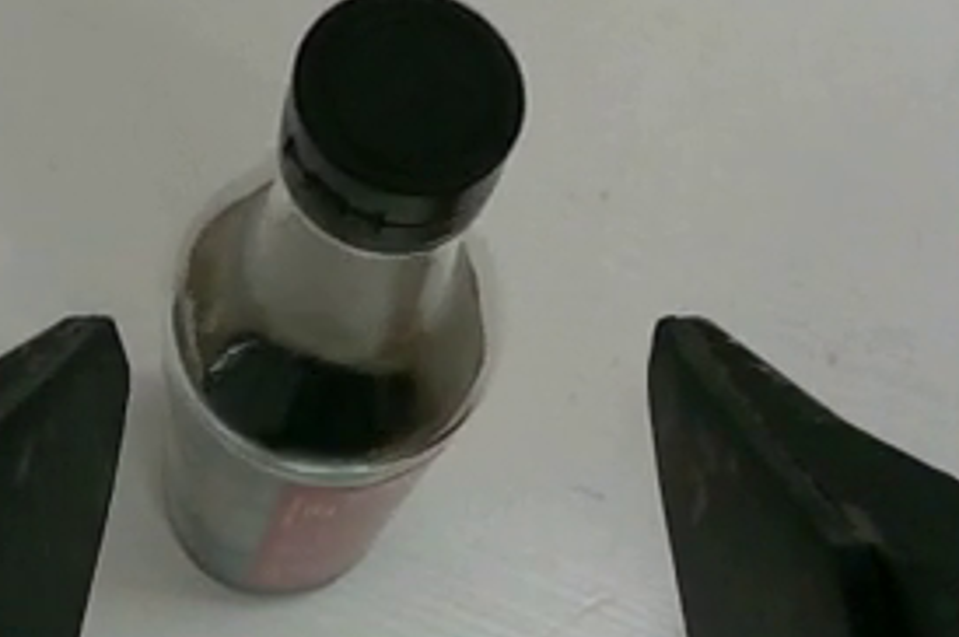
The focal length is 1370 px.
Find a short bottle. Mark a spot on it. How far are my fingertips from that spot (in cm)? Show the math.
Where the fingertips would meet: at (382, 350), depth: about 14.9 cm
Short bottle: at (330, 334), depth: about 22.9 cm
Ahead = object depth - fingertip depth = 22.9 - 14.9 = 8.0 cm
Right of the fingertips: about -1.1 cm
Down from the fingertips: about 0.6 cm
Straight-line distance = sqrt(ahead^2 + right^2 + down^2) = sqrt(8.0^2 + (-1.1)^2 + 0.6^2) = 8.1 cm
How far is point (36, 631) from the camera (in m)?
0.121
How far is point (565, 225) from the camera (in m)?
0.455
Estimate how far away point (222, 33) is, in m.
0.462
